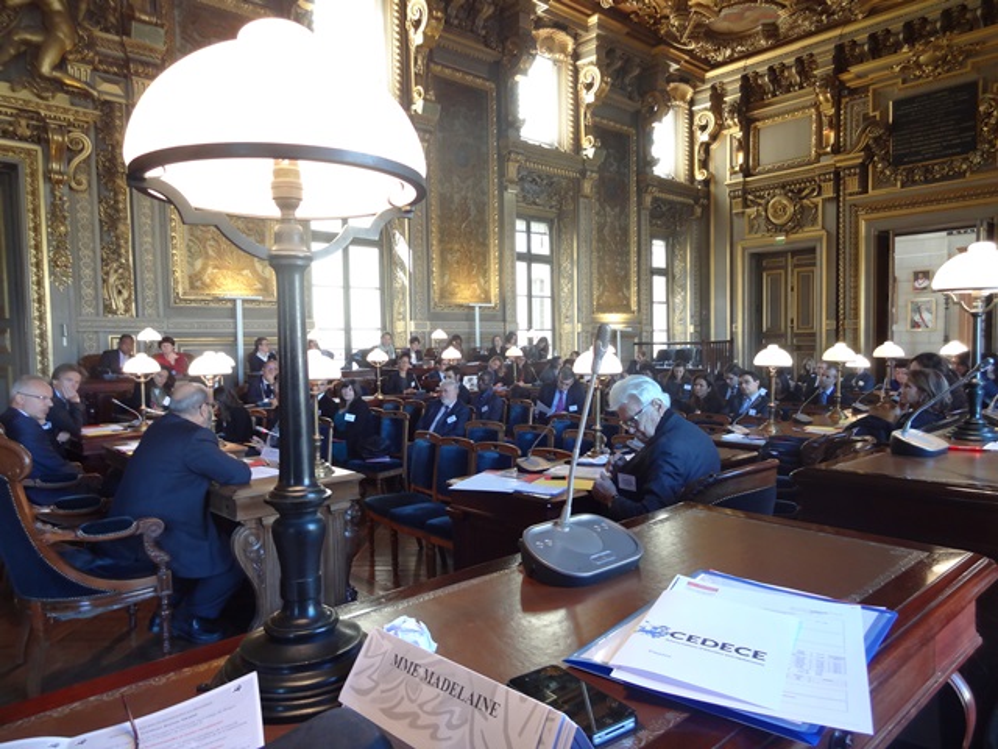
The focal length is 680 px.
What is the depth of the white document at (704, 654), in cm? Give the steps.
Opposite edges: (615, 653), (781, 697)
True span across the view ≈ 21.8 cm
Span in pixels = √((781 − 615)² + (697 − 653)²) = 172 px
Distance from the camera = focal length × true span / span in pixels = 680 × 21.8 / 172 = 86.2 cm
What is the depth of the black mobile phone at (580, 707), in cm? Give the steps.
Opposite edges: (531, 670), (624, 737)
True span across the view ≈ 12.4 cm
Span in pixels = √((624 − 531)² + (737 − 670)²) = 115 px
Distance from the camera = focal length × true span / span in pixels = 680 × 12.4 / 115 = 73.3 cm
